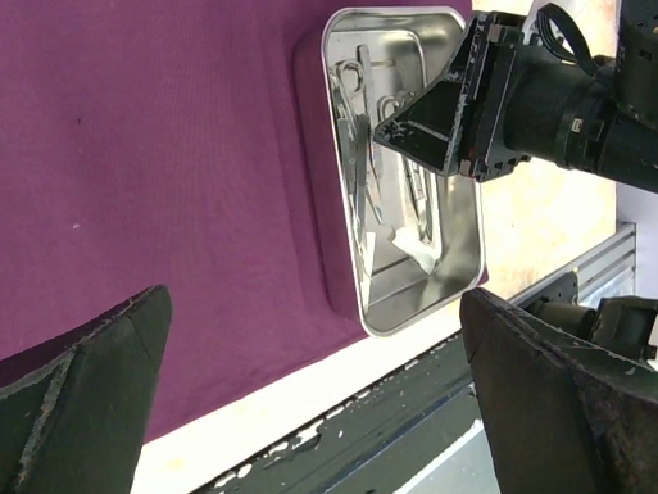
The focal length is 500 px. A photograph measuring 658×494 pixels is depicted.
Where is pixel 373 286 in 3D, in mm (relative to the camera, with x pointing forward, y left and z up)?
(435, -38, -34)

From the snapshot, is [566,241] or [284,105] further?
[566,241]

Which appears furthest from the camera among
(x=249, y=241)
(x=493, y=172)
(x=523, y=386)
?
(x=249, y=241)

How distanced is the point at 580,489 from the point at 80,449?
0.293 ft

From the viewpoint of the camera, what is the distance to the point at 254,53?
0.33 m

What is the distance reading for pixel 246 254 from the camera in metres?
0.35

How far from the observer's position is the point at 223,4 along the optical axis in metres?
0.32

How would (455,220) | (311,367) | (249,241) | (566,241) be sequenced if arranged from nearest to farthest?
(249,241) → (311,367) → (455,220) → (566,241)

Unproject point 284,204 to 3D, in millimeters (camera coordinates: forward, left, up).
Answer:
(365, 33, 31)

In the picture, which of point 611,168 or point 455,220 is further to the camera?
point 455,220

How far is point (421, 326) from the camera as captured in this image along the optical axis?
1.604 ft

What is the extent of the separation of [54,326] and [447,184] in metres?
0.34

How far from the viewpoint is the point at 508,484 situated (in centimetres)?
11.5

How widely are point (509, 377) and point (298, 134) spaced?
28.3 cm

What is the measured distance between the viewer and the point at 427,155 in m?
0.34

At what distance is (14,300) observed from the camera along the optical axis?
10.24 inches

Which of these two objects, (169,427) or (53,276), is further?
(169,427)

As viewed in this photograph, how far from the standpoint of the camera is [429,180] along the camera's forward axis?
46.0cm

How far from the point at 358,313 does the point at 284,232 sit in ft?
0.27

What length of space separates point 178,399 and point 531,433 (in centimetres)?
27.3

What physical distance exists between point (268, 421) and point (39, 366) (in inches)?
12.47

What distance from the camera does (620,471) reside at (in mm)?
74

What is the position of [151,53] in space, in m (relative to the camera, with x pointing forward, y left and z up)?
(0.291, 0.105, 0.115)
